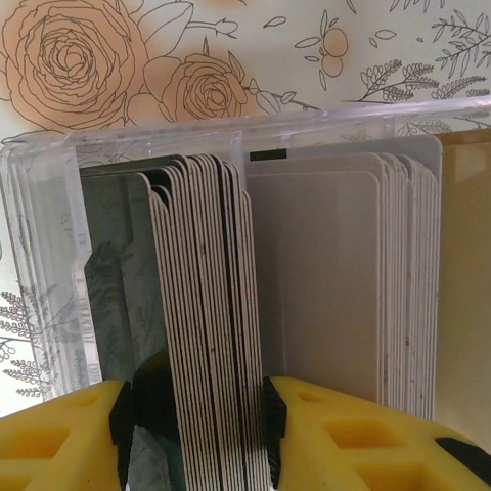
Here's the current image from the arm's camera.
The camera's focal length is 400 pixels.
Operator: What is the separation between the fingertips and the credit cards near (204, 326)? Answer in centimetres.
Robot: 2.6
